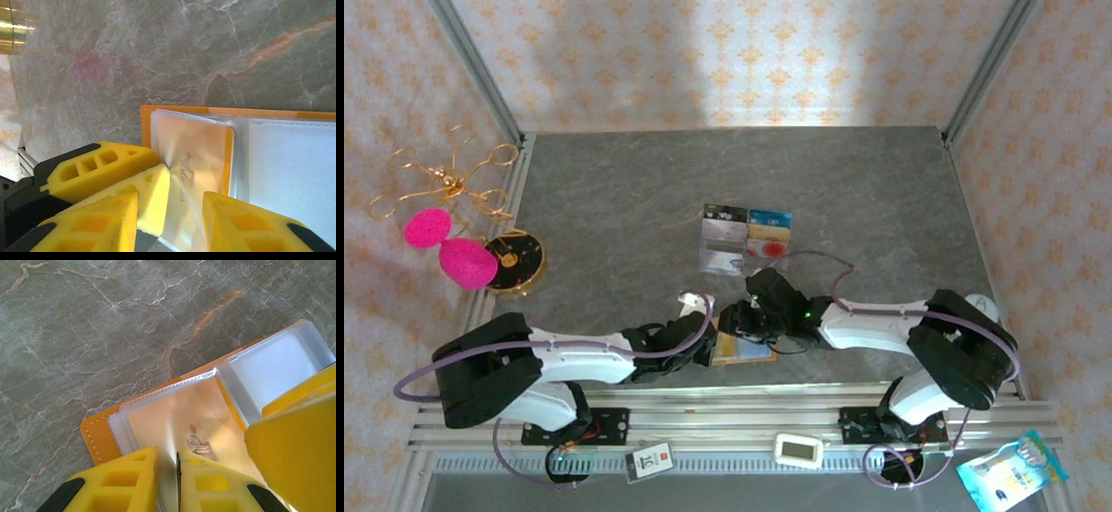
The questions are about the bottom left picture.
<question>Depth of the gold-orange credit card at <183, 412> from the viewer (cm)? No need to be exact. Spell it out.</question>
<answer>eleven centimetres</answer>
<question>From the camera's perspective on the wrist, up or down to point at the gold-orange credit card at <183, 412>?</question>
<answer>up</answer>
